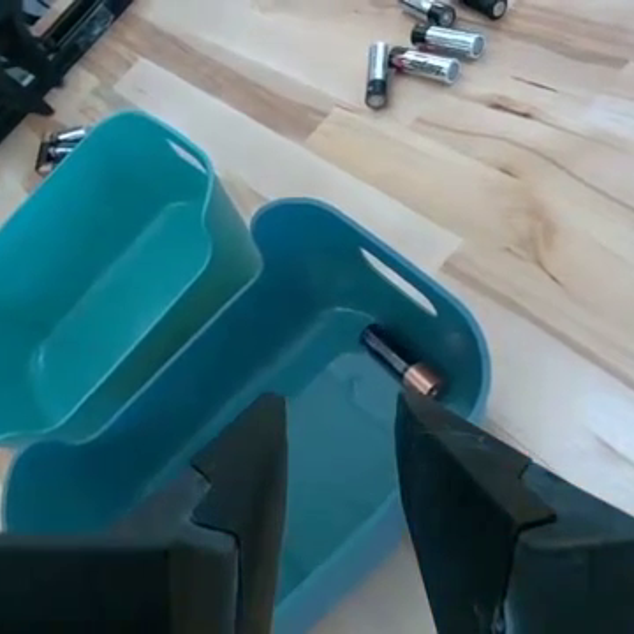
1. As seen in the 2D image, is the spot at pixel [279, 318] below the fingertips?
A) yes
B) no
B) no
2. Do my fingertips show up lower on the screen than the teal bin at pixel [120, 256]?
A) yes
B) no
A) yes
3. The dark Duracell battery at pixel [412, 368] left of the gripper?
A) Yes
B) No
B) No
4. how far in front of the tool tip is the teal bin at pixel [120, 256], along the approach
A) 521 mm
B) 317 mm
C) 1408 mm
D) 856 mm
B) 317 mm
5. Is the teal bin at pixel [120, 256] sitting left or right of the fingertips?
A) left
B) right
A) left
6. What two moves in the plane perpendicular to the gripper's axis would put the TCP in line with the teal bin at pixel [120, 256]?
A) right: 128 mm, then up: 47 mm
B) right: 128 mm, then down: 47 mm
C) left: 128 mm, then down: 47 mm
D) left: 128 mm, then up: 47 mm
C) left: 128 mm, then down: 47 mm
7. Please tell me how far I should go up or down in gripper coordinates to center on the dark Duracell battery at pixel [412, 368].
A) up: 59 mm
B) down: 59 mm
B) down: 59 mm
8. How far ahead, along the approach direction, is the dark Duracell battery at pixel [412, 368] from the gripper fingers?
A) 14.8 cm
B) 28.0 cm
A) 14.8 cm
